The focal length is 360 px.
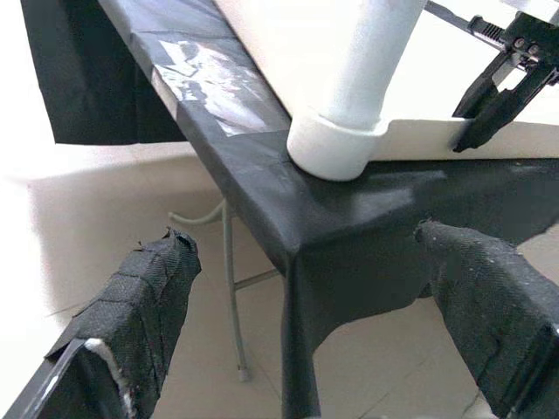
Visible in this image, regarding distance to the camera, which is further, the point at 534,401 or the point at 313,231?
the point at 313,231

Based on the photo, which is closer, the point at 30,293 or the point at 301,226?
the point at 301,226

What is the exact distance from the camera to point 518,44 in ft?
0.820

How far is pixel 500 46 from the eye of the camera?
26.4 centimetres

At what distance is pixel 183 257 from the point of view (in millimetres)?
90

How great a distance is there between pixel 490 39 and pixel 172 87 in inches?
9.67

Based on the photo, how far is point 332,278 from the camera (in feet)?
0.637

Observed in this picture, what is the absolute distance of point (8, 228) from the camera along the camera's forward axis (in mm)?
885

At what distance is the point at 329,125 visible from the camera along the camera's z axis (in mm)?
167

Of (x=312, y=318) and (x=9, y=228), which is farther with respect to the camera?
(x=9, y=228)

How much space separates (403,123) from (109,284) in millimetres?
172

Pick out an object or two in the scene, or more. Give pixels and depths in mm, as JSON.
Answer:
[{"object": "thin metal desk leg", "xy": [232, 289], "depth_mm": 793}]

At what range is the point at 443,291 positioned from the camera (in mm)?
89

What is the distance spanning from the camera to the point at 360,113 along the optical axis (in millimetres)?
167

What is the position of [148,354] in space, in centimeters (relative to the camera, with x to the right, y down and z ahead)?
(-2.7, 3.0, 7.2)

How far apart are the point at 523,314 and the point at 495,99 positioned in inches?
8.69

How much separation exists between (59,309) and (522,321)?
0.935 meters

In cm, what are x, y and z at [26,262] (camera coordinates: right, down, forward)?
(-61.4, 12.7, 84.1)
